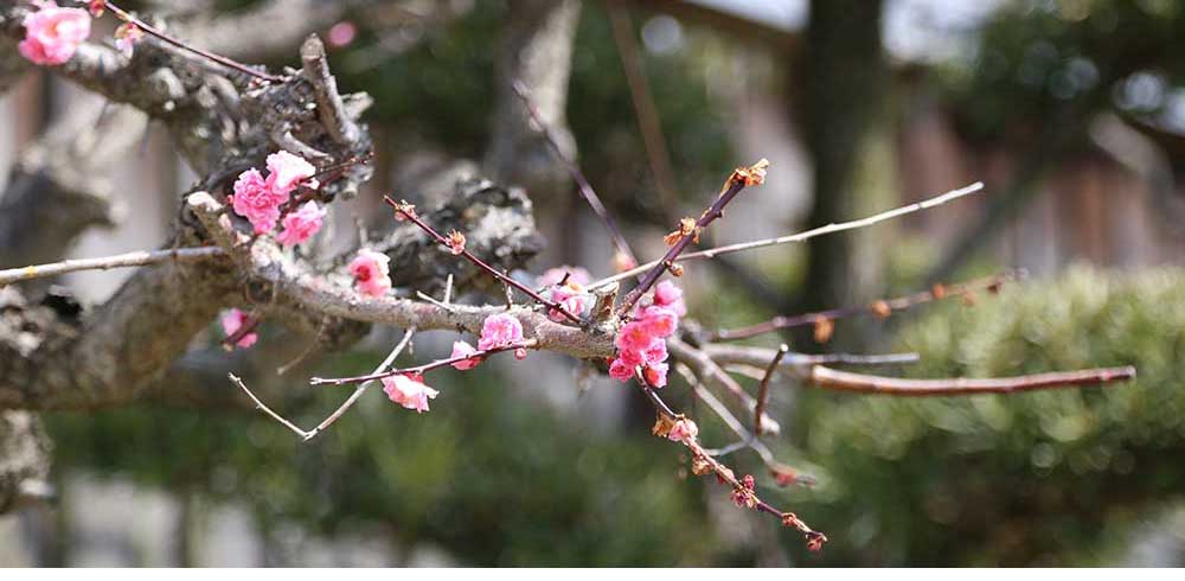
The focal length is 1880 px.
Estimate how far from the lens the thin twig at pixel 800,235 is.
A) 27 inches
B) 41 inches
B)
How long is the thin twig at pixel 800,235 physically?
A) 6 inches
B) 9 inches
B)
